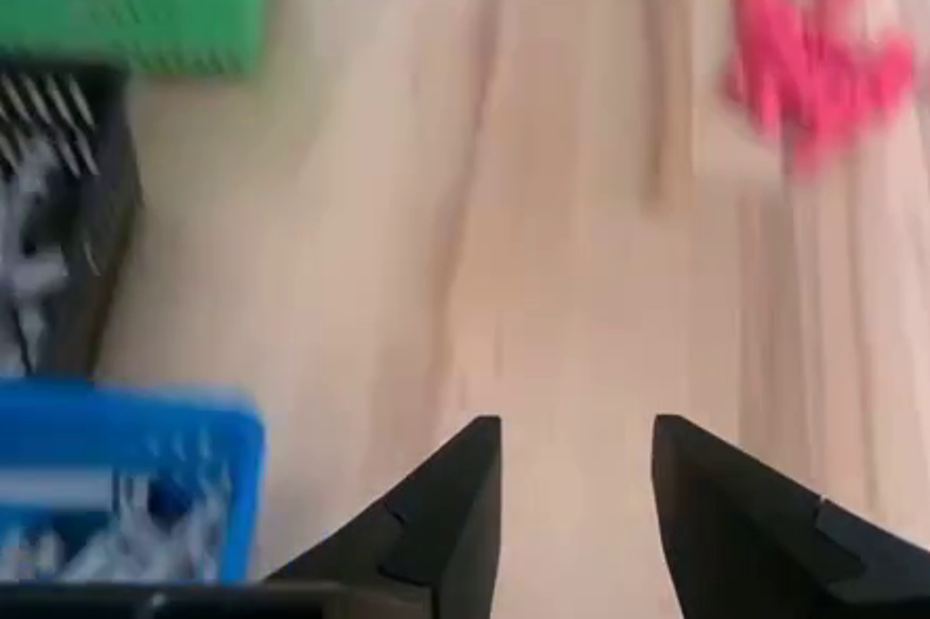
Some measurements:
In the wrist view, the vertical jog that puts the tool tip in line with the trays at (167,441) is 3.9 centimeters down.
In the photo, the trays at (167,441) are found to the left of the gripper.
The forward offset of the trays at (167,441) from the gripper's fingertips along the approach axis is 6.4 centimeters.
